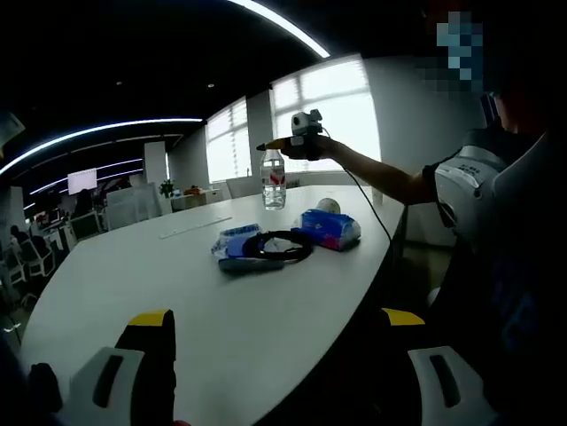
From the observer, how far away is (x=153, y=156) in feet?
15.592

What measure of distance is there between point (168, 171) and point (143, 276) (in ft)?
24.197

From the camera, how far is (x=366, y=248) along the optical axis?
33.2 cm

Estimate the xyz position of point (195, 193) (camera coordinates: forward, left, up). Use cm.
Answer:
(332.8, 168.6, 57.4)

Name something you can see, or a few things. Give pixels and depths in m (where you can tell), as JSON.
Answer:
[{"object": "clear water bottle", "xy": [274, 185]}, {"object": "pale strip", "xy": [190, 228], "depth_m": 0.608}, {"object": "white table", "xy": [177, 293], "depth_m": 0.232}, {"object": "blue tissue pack", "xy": [329, 229], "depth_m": 0.366}, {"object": "black coiled cable", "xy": [282, 246]}]

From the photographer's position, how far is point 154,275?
28.1 cm

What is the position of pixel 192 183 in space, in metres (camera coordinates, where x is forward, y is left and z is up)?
(5.273, 2.789, 1.224)

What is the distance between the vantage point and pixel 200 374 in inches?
4.29

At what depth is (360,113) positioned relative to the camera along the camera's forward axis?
203.8 cm

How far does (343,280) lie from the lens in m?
0.245

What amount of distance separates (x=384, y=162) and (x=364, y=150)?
31.8cm

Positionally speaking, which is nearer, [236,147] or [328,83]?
[328,83]

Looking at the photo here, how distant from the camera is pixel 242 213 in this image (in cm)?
78.1

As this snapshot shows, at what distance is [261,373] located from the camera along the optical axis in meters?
0.116

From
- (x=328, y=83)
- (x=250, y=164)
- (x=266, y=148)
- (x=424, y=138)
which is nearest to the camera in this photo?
(x=266, y=148)

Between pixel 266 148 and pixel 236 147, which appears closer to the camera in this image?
pixel 266 148

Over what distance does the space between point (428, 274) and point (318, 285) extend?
1.904 meters

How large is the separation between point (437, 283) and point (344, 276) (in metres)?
1.762
